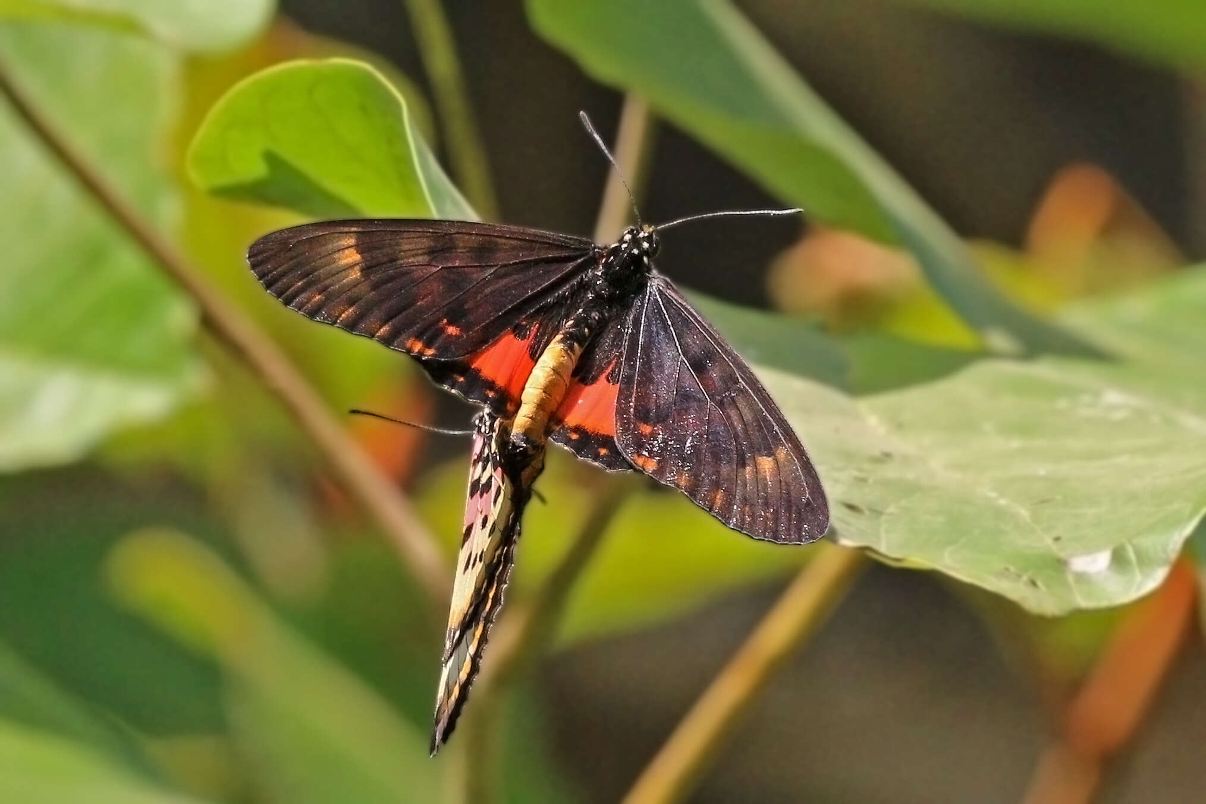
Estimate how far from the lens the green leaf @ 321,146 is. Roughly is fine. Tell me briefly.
Maybe 160 mm.

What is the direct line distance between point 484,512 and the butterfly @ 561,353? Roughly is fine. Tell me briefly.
It's about 21 mm.

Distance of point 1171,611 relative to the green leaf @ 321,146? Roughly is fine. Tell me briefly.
Approximately 110 mm.

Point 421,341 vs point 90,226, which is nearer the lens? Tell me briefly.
point 421,341

